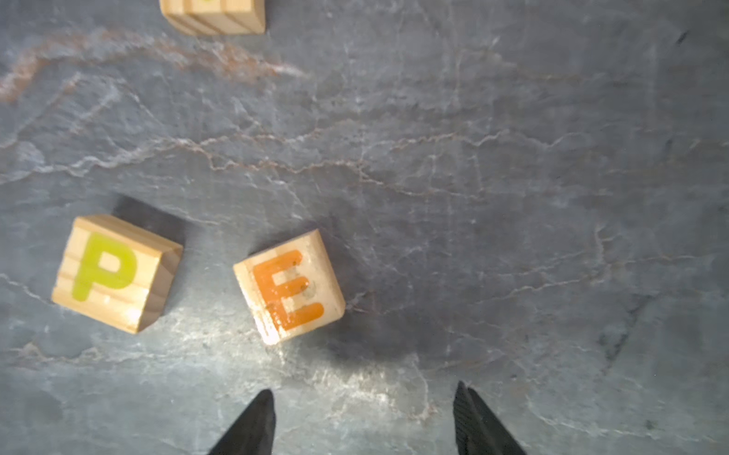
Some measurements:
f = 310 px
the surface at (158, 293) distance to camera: 11.0 centimetres.
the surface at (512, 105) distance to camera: 11.7 centimetres.
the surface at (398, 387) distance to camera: 12.5 centimetres.
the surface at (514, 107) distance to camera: 11.7 centimetres.
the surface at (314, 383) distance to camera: 12.3 centimetres.
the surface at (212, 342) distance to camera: 12.0 centimetres.
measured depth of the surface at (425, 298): 12.2 centimetres.
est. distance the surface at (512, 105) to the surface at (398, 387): 11.1 centimetres.
